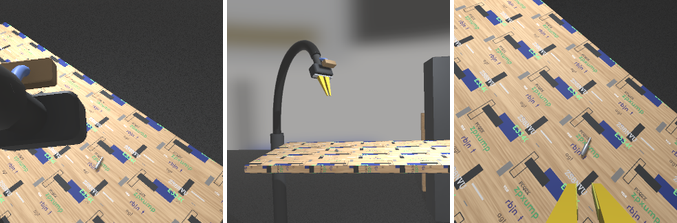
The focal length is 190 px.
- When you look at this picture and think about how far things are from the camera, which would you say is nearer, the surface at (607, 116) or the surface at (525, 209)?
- The surface at (525, 209).
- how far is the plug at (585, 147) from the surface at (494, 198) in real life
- 19.4cm.
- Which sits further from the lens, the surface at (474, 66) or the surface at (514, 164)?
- The surface at (474, 66).
